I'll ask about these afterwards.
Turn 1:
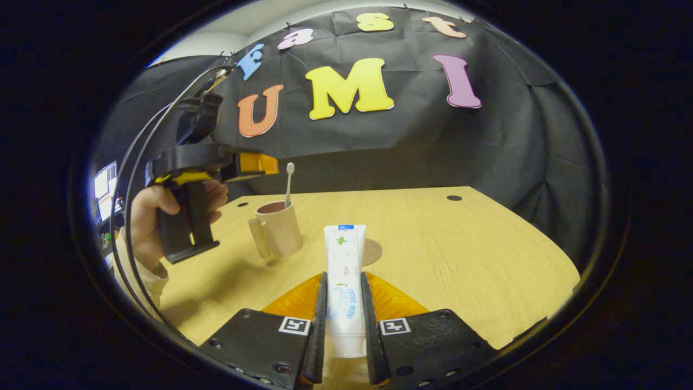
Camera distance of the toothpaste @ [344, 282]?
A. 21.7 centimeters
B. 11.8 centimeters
B
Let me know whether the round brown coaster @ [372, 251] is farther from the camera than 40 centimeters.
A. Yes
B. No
B
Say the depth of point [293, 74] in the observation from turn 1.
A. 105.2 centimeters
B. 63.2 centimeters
B
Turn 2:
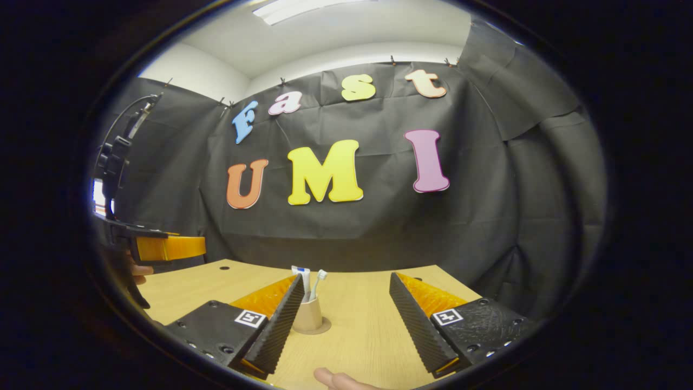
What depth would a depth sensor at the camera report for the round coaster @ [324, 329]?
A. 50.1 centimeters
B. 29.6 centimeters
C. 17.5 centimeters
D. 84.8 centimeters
B
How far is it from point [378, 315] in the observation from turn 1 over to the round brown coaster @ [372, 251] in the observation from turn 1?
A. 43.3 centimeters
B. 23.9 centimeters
B
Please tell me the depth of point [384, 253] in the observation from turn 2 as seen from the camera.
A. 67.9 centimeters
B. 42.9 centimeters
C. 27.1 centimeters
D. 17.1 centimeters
A
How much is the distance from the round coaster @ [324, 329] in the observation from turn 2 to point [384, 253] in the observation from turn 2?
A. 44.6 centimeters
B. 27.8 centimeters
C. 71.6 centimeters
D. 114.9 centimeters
A
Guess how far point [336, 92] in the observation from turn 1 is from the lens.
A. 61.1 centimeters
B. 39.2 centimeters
A
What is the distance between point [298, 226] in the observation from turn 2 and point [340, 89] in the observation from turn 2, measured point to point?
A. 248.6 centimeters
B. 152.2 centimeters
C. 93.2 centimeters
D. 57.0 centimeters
C
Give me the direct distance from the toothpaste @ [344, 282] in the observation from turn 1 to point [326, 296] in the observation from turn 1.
1.9 centimeters.
